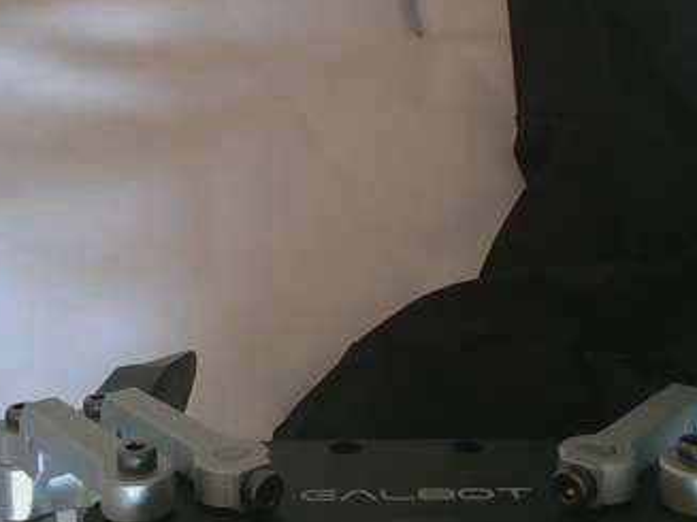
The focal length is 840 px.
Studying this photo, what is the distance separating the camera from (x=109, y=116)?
27.3cm

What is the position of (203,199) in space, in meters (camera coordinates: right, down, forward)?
(-0.044, -0.019, 0.257)

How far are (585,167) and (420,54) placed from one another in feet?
0.23

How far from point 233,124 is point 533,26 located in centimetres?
10.0

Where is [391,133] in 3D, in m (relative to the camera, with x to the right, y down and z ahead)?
(0.013, -0.040, 0.262)

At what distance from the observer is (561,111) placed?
0.813 ft

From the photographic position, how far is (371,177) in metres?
0.26

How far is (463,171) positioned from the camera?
0.25 meters

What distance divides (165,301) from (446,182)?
0.295ft

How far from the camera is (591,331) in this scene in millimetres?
231

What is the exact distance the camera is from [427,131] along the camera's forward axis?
0.26 meters

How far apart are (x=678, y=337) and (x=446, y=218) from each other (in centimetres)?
7.2

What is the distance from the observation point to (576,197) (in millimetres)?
238

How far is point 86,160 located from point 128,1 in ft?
0.22

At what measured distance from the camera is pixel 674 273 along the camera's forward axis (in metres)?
0.23

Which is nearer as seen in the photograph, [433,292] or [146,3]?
[433,292]

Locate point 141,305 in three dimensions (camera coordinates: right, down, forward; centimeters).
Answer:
(-6.0, 1.3, 24.6)

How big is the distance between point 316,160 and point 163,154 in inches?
1.93

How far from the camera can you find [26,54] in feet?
0.94
